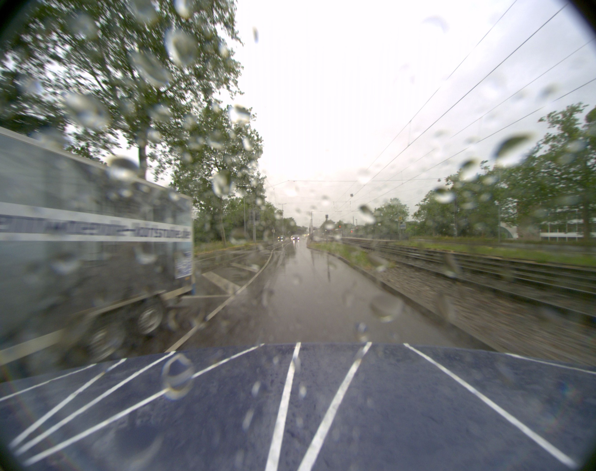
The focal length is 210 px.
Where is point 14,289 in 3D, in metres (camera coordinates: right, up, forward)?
(-2.70, -0.49, 1.99)

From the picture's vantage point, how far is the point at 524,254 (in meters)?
10.6

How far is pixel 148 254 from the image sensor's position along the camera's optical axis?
11.9ft

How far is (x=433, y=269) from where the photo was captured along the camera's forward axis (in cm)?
879

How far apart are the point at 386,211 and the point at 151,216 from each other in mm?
67534

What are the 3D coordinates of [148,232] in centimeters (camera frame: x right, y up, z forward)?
(-262, 10, 365)

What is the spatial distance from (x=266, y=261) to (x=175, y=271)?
9499 mm

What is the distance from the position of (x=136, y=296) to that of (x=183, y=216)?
6.20ft

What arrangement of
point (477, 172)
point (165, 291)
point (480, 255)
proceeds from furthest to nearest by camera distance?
1. point (477, 172)
2. point (480, 255)
3. point (165, 291)

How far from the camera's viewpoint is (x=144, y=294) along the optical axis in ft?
11.4

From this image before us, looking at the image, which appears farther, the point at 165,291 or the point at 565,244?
the point at 565,244

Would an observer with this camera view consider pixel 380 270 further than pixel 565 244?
No

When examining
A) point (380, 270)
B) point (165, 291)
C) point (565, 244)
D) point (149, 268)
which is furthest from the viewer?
point (565, 244)

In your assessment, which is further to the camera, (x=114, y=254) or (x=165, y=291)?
(x=165, y=291)

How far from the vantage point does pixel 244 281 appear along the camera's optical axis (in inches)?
318

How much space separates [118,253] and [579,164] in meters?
32.6

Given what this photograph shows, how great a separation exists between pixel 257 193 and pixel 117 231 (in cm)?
2202

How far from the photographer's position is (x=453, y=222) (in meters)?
46.3

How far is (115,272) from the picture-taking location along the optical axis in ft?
9.84

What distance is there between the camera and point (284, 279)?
8029mm

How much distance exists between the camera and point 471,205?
36251 mm

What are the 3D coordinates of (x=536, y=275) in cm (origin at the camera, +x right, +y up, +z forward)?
(747, -119, 660)

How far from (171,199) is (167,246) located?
968 mm
